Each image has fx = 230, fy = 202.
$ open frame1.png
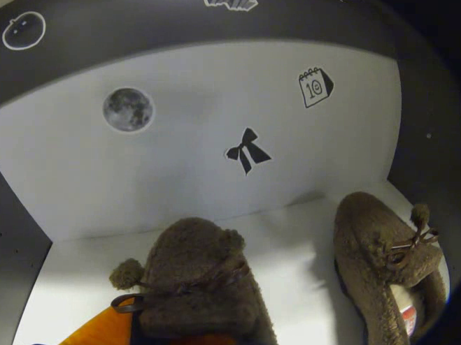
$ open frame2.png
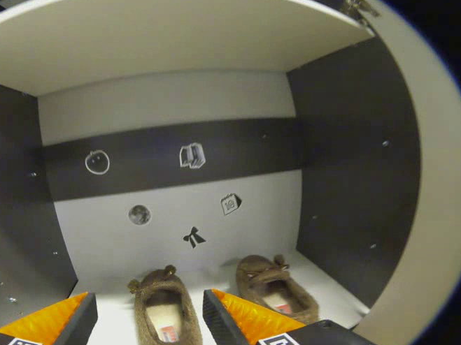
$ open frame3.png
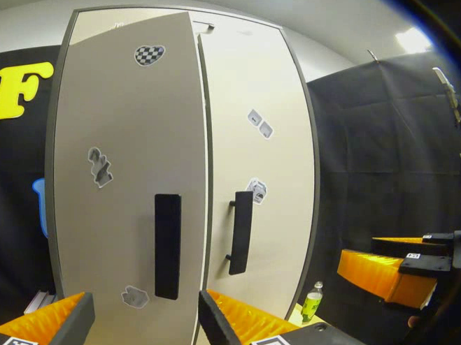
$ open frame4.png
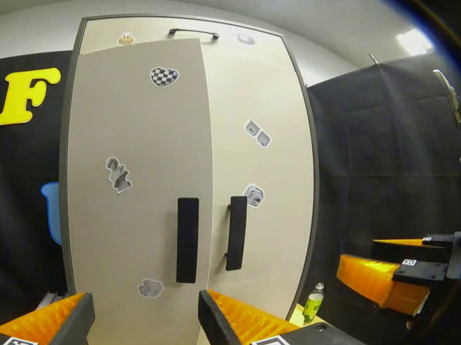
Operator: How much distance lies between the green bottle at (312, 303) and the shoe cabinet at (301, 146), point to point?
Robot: 66.0 centimetres.
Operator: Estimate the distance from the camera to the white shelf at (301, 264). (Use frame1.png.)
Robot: 19.6 centimetres.
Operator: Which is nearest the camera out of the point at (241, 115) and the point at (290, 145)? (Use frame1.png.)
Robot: The point at (241, 115).
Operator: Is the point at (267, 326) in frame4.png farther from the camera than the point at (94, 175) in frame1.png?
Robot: No.
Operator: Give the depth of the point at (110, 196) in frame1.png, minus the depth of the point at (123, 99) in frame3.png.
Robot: -8.7 centimetres.
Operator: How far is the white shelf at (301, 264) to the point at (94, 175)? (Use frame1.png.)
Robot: 22.2 centimetres.
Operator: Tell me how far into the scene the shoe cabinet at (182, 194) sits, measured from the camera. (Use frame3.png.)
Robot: 26.9 centimetres.
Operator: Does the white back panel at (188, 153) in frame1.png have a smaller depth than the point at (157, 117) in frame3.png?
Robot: Yes.
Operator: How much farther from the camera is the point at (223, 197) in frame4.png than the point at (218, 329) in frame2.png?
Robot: 28.0 centimetres.
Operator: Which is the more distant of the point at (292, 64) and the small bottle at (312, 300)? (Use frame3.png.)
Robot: The small bottle at (312, 300).
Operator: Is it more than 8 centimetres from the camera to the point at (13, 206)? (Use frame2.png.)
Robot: Yes.
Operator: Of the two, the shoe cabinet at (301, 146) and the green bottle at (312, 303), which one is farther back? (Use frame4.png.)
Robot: The green bottle.
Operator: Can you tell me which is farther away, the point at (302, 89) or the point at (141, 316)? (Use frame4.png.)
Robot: The point at (302, 89).
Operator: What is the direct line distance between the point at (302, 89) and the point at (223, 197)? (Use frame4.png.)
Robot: 34.3 centimetres.
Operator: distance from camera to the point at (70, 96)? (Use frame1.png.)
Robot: 13.3 centimetres.
